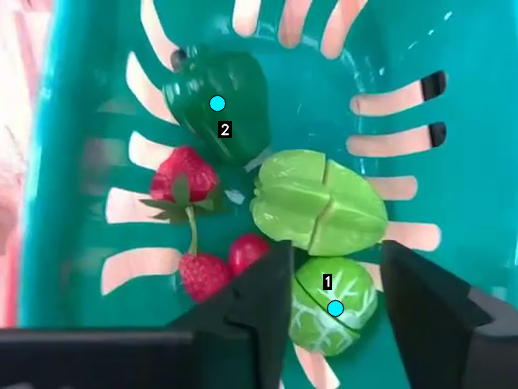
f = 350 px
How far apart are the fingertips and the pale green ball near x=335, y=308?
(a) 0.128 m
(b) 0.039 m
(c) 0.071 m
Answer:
(c) 0.071 m
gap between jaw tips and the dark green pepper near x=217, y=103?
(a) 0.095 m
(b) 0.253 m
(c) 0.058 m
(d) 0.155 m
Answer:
(a) 0.095 m
